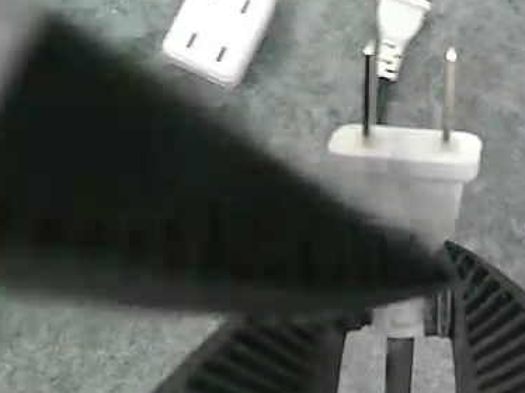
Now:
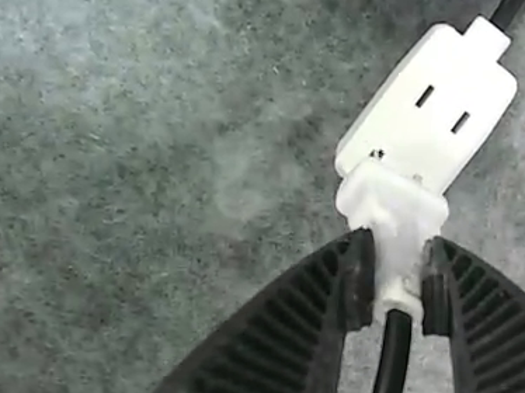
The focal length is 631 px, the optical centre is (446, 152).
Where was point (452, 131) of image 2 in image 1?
[242, 12]
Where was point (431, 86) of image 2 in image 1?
out of view
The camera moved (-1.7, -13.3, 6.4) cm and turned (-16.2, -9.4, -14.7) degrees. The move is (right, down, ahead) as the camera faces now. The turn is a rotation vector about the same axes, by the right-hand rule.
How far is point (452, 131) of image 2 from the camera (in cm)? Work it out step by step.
Same point in image 1: (242, 12)
Lens distortion: small
With the camera's turn undone = (242, 12) rotated by (16.2, 9.4, 14.7) degrees = (403, -223)
Parallax in y = -223 − 131 = -354 px
Pixels from centre = -223 − 152 = -375 px
Depth = (focal length × move down − pixels from centre × move ahead) / parallax = (631 × (-13.3) − (-375) × 6.4) / (-354) = (-8392.3 − (-2400)) / (-354) = -5992.3 / (-354) = 16.9 cm
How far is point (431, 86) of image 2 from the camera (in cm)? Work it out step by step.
Same point in image 1: out of view, so can't triangulate
Depth ≈ 16.6 cm
